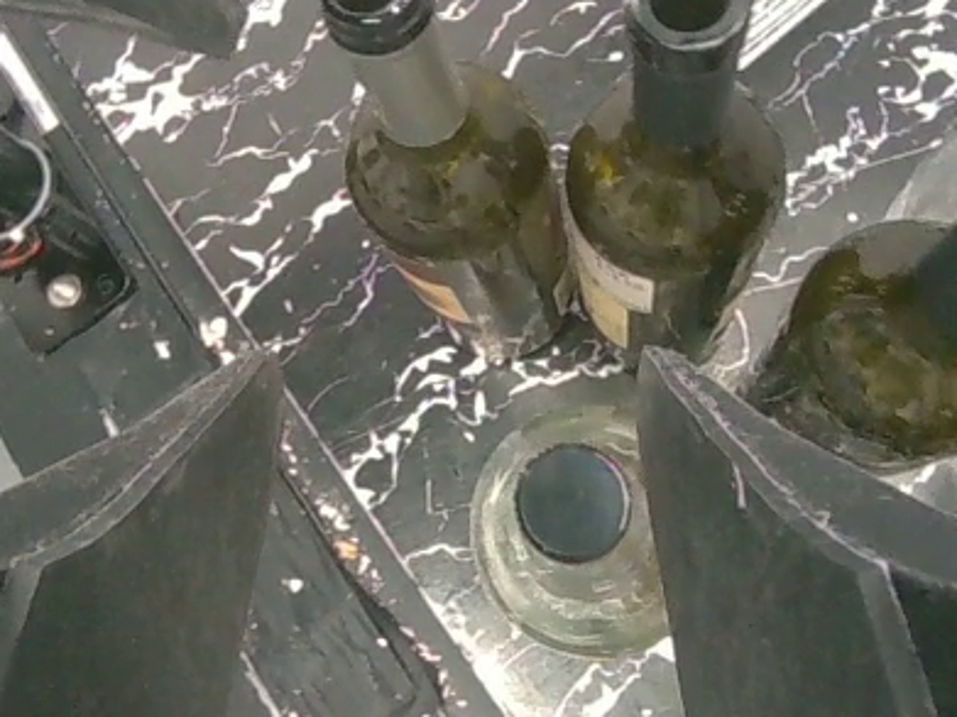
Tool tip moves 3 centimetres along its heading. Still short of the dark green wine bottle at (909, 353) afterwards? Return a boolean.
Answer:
true
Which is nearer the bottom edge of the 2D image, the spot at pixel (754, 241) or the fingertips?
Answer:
The fingertips are nearer the bottom of the 2D image than the spot at pixel (754, 241).
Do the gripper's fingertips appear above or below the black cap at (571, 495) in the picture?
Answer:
The gripper's fingertips appear above the black cap at (571, 495) in the picture.
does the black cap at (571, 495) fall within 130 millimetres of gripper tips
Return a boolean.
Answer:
true
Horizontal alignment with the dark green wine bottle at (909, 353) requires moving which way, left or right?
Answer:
Confirmed: right.
